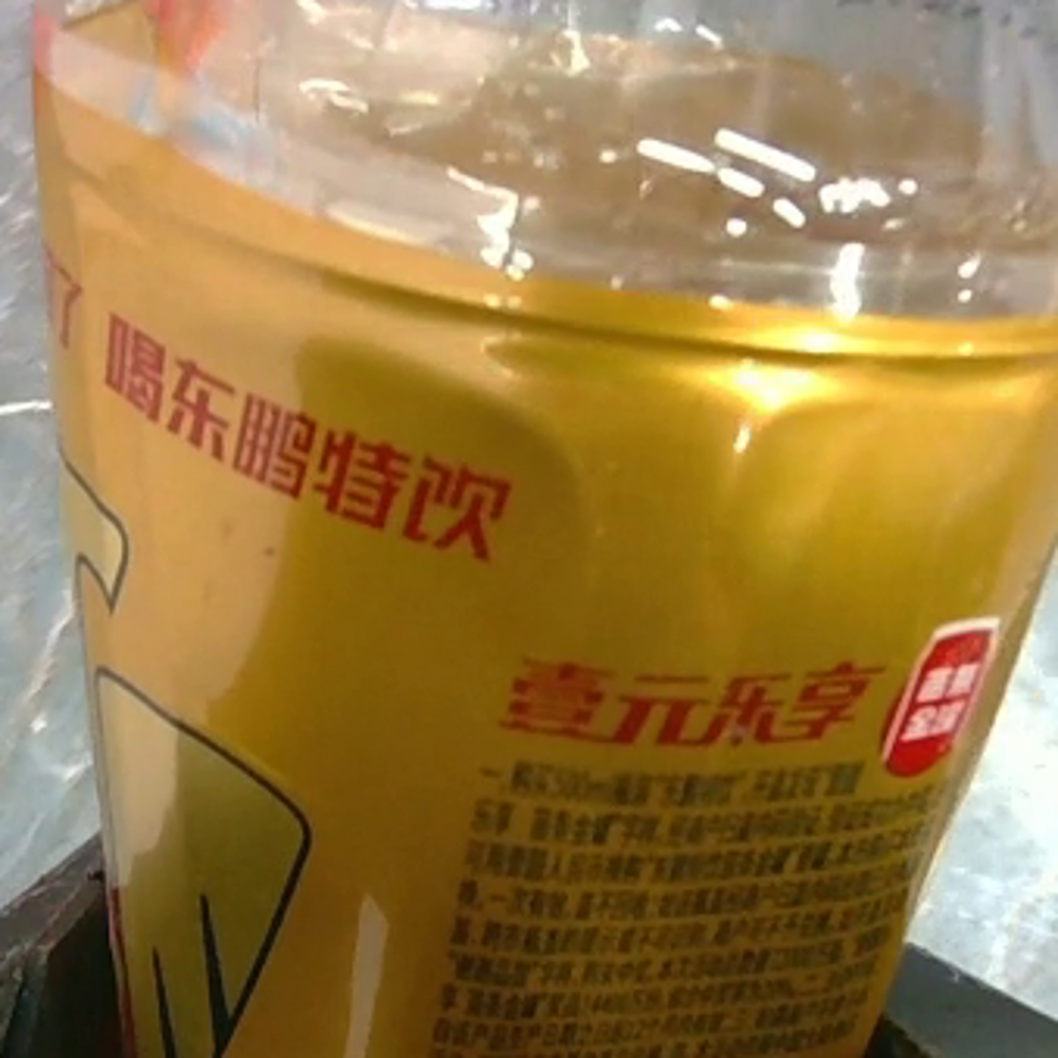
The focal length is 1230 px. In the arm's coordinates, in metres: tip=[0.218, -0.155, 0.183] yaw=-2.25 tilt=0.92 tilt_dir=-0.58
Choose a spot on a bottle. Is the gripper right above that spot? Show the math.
Bottle: at (597, 344)
Where the gripper would land: (436, 854)
Error right in the picture ≈ 0.020 m
Error up in the picture ≈ 0.031 m
Picture right, in the arm's axes = (cos(yaw), sin(yaw)) = (cos(-2.25), sin(-2.25)) = (-0.628, -0.778)
Picture up, in the arm's axes = (-sin(yaw), cos(yaw)) = (0.778, -0.628)
Move = error right * picture right + error up * picture up = 0.020 * (-0.628, -0.778) + 0.031 * (0.778, -0.628) = (0.012, -0.035) m
Target = tip + move = (0.218, -0.155) + (0.012, -0.035) = (0.230, -0.190) m
Distance to move = sqrt(0.012^2 + (-0.035)^2) = 0.037 m
Lined up (within 0.02 m)? 0.037 >= 0.02, so no
